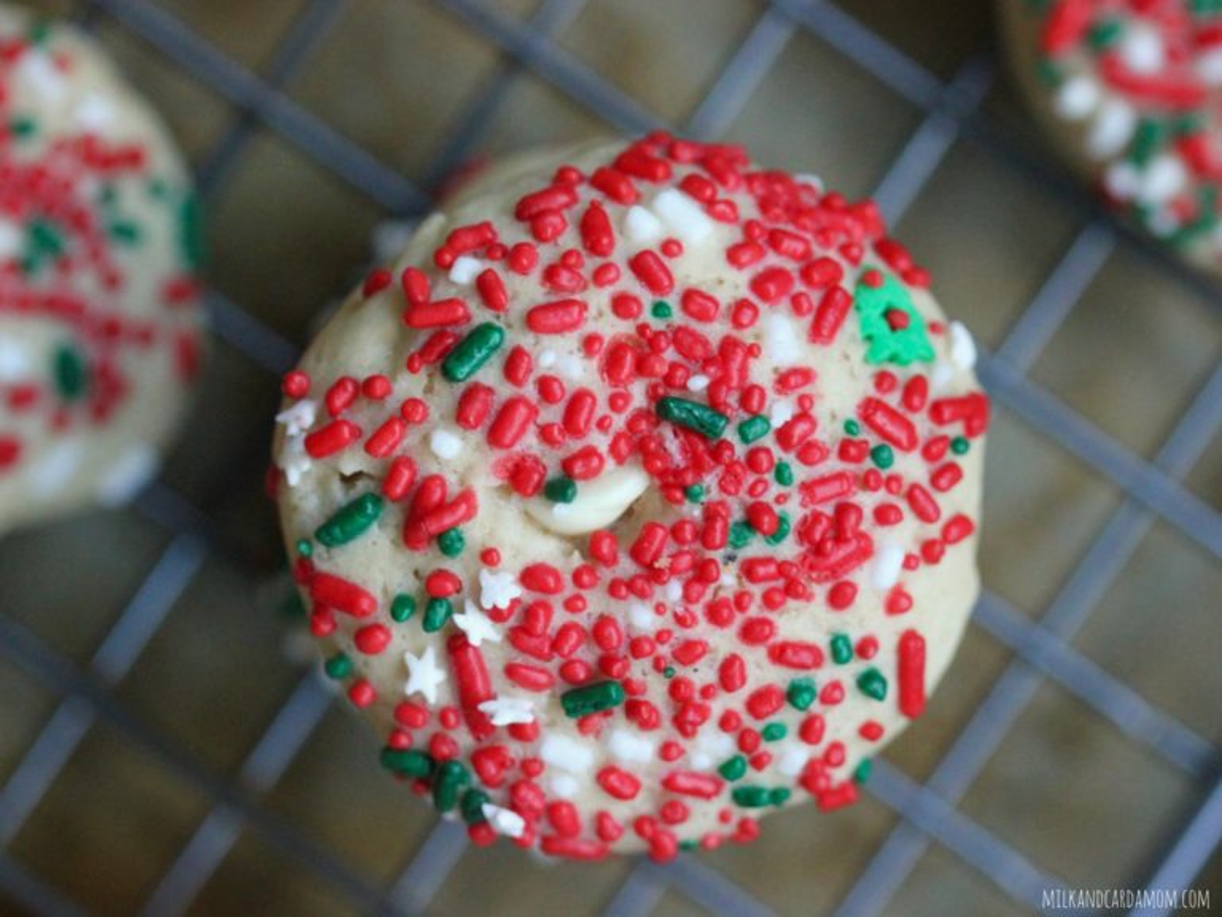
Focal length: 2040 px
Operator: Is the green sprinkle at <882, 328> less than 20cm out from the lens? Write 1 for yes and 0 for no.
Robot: 1
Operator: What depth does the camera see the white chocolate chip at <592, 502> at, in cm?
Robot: 14.0cm
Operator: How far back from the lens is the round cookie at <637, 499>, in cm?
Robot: 14.3cm
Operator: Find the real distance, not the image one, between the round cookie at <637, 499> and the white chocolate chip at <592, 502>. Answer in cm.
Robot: 0.5cm
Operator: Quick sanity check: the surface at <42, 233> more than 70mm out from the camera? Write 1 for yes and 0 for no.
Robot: 1
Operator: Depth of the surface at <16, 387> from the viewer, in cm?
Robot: 16.3cm
